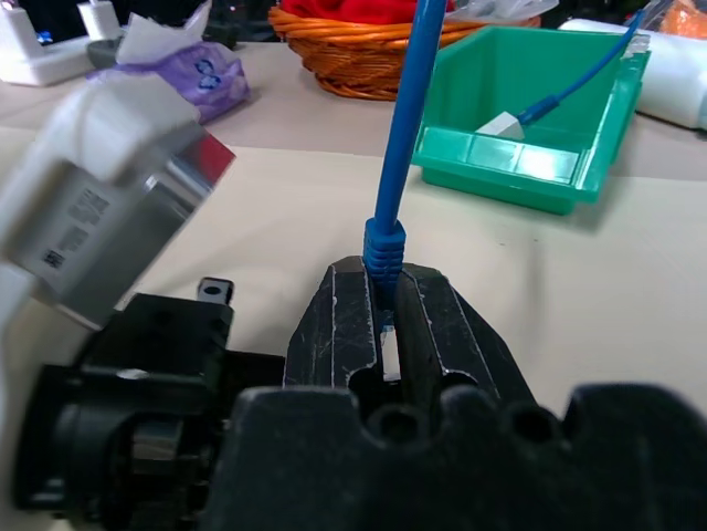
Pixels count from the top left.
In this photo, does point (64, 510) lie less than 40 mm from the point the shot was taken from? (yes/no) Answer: No
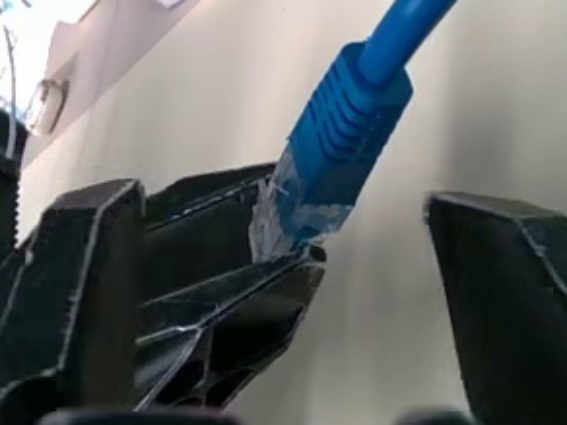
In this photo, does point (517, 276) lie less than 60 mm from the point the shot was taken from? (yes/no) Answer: No
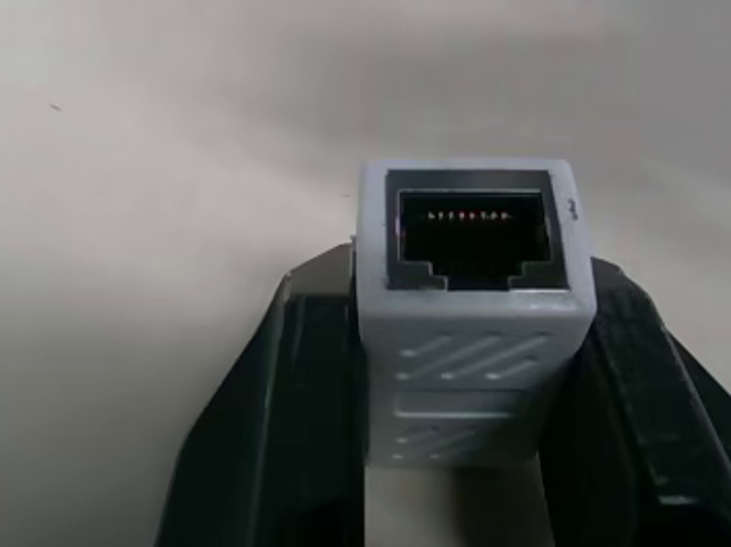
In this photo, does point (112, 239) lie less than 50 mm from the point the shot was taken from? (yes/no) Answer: No
